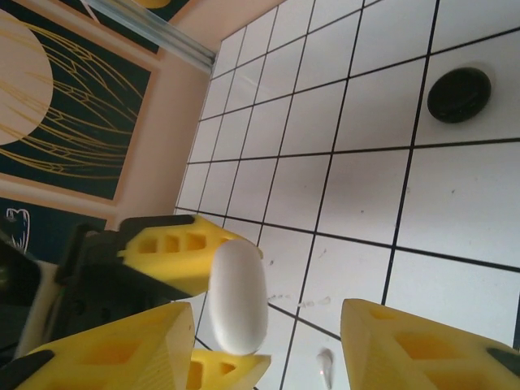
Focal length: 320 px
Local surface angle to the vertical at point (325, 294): 90°
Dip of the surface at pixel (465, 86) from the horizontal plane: 2°
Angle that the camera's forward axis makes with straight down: 53°
